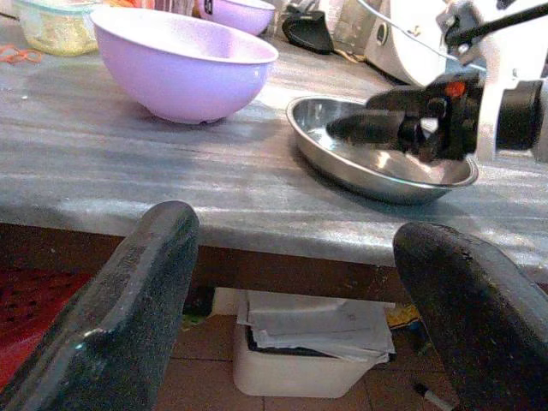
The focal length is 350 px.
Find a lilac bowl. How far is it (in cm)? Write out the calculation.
Pixel: (180, 65)
Opposite edges: (98, 48), (260, 88)
Span in pixels = √((260 - 98)² + (88 - 48)²) = 167 px
True span ≈ 12.1 cm
Distance = focal length · true span / span in pixels = 350 · 12.1 / 167 = 25.4 cm
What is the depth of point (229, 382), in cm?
86.3
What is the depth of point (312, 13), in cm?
70.3
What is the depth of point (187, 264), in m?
0.091
